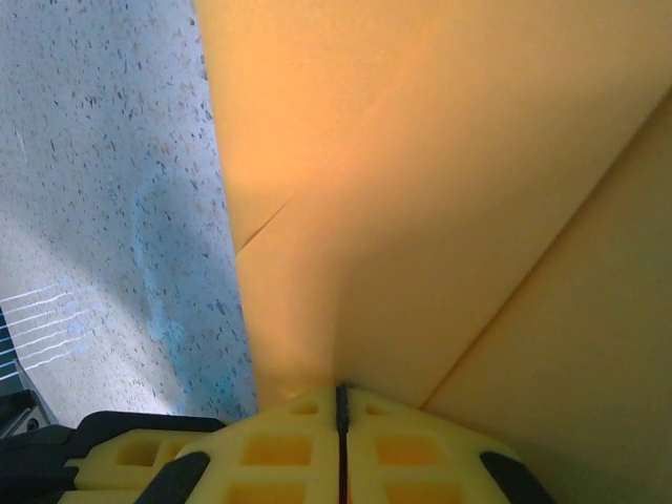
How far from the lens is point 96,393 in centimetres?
27.7

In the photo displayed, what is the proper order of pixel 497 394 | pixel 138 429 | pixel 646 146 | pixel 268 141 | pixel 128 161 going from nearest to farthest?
1. pixel 646 146
2. pixel 497 394
3. pixel 268 141
4. pixel 138 429
5. pixel 128 161

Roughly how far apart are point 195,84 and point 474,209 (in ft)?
0.250

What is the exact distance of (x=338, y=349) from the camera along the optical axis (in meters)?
0.090

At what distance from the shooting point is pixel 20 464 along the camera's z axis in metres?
0.097

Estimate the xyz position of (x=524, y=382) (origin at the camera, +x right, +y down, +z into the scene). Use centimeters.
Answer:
(2.9, 1.9, 6.3)

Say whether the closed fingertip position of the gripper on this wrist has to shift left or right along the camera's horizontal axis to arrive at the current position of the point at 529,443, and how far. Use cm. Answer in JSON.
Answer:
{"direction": "right", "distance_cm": 2.9}

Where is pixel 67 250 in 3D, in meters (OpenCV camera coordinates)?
(-0.148, -0.003, 0.224)

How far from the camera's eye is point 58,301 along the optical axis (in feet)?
0.906

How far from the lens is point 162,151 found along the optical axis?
0.121 meters

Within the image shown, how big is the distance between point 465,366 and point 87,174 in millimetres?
169

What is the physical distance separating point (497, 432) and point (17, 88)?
25.6 centimetres

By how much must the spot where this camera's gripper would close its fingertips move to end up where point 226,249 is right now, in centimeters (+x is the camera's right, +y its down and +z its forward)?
(-3.2, -3.6, 1.9)

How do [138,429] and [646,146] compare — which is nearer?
[646,146]

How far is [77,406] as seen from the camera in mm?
344

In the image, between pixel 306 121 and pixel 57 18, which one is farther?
pixel 57 18

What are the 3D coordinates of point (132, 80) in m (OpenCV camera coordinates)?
(-0.061, -0.052, 0.121)

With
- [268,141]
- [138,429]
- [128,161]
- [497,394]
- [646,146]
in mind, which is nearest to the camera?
[646,146]

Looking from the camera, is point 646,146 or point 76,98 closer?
point 646,146

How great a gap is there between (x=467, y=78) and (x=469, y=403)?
52 millimetres

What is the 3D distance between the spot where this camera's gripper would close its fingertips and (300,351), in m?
0.017

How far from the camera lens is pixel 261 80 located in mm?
83

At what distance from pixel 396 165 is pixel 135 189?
108mm

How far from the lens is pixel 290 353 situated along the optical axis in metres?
0.102

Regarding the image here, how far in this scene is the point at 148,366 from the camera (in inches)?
7.29

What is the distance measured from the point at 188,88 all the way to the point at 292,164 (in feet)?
0.136

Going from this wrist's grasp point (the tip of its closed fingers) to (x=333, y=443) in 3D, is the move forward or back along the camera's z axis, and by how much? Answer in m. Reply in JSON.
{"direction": "back", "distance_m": 0.028}
